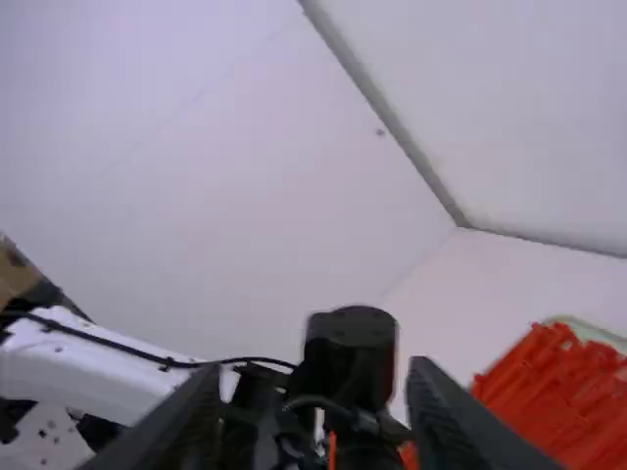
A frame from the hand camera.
The additional distance from the camera to the spot at (x=105, y=127), beyond the spot at (x=559, y=307), is 8.4 inches.
In the depth comparison of the spot at (x=345, y=380) and the spot at (x=189, y=96), the closer one is the spot at (x=345, y=380).
Taking depth into account, the spot at (x=82, y=171) and the spot at (x=304, y=113) are 18.4 inches apart.
distance from the spot at (x=189, y=96) to the spot at (x=2, y=118) is roughly 13.7 inches
The spot at (x=105, y=127) lies at a distance from the spot at (x=559, y=307) of about 33.8 inches.
